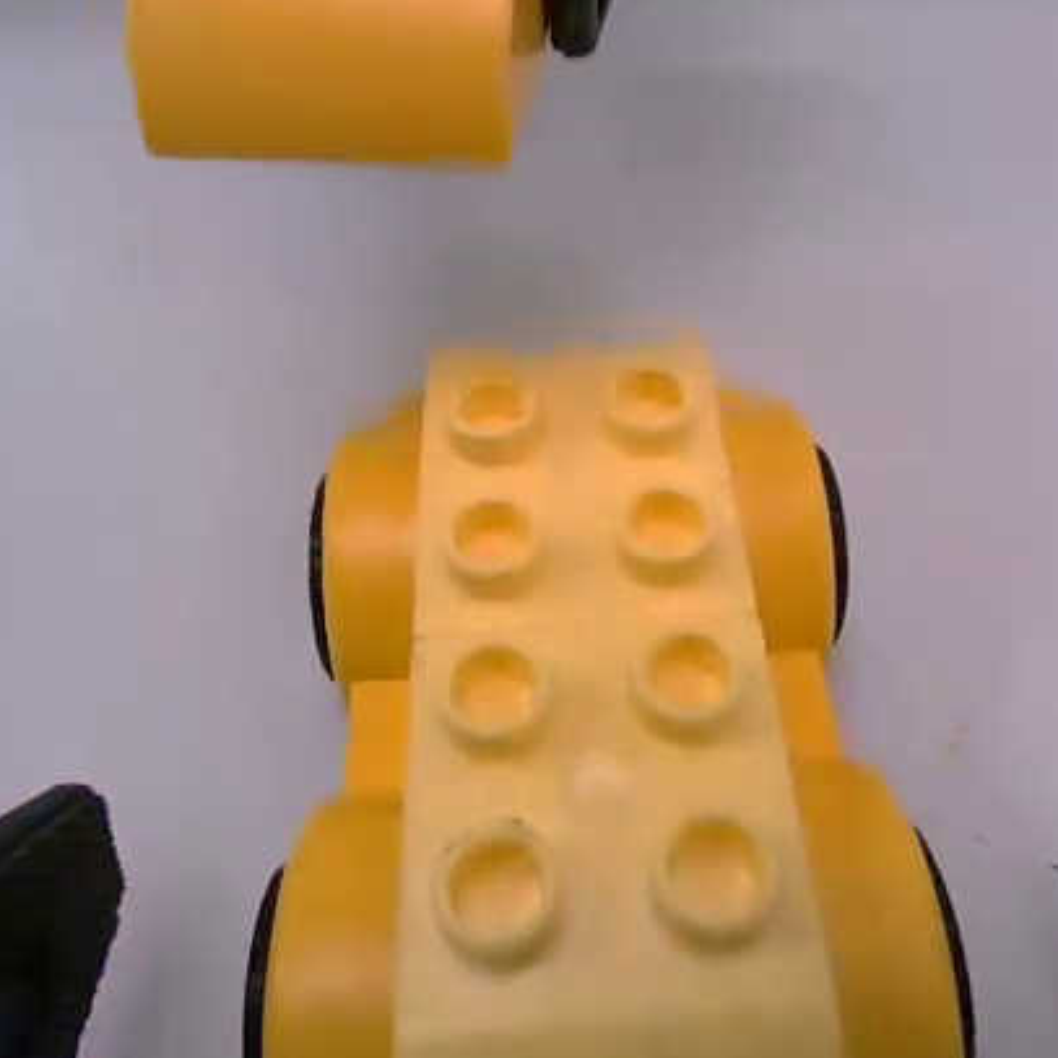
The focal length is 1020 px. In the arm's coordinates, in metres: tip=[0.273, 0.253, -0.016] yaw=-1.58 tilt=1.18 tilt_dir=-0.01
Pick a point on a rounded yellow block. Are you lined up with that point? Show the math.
Rounded yellow block: at (321, 11)
Going straight down, the gripper lands at: (606, 838)
Offset right in the image ≈ -0.023 m
Offset up in the image ≈ 0.046 m
Image right, in the arm's axes = (cos(yaw), sin(yaw)) = (cos(-1.58), sin(-1.58)) = (-0.009, -1.000)
Image up, in the arm's axes = (-sin(yaw), cos(yaw)) = (1.000, -0.009)
Move = offset right * image right + offset up * image up = -0.023 * (-0.009, -1.000) + 0.046 * (1.000, -0.009) = (0.046, 0.023) m
New position = tip + move = (0.273, 0.253) + (0.046, 0.023) = (0.319, 0.276) m
Length of the move = sqrt(0.046^2 + 0.023^2) = 0.051 m
Lined up (within 0.02 m)? 0.051 >= 0.02, so no
